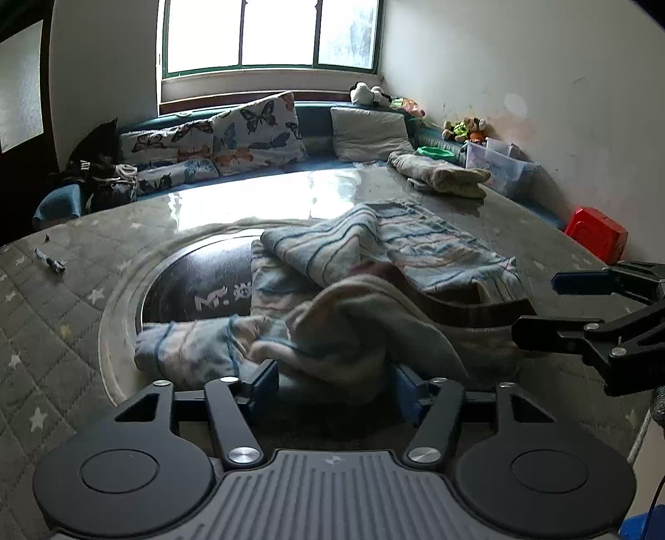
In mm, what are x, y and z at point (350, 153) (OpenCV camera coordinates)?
(93, -917, 1904)

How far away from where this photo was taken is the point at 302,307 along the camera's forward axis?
0.581 feet

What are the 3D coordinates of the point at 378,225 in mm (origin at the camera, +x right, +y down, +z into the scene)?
(55, -88, 404)

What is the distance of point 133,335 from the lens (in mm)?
235

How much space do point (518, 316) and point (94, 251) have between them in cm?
50.0

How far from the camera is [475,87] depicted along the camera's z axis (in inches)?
67.75

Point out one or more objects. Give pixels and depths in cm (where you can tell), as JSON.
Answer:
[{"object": "pen", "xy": [50, 261]}, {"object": "striped light-blue garment", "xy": [386, 266], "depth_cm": 18.8}, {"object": "round dark inset", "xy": [199, 282], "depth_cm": 30.3}, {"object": "plastic bin", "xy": [503, 166], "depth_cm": 152.1}, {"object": "folded beige cloth", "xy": [440, 174], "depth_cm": 54.2}, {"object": "table", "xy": [62, 332]}]

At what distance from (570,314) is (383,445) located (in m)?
0.295

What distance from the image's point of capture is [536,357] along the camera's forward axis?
24.5 cm

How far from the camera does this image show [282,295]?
0.948 ft

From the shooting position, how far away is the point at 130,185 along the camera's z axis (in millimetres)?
1204

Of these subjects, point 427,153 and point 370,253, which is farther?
point 427,153

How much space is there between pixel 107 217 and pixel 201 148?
4.501 ft

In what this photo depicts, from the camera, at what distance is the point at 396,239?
1.255 feet

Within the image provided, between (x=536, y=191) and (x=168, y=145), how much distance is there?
225.8 centimetres

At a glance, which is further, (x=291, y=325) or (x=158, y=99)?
(x=158, y=99)

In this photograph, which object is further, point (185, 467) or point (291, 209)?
point (291, 209)

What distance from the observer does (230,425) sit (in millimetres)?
74
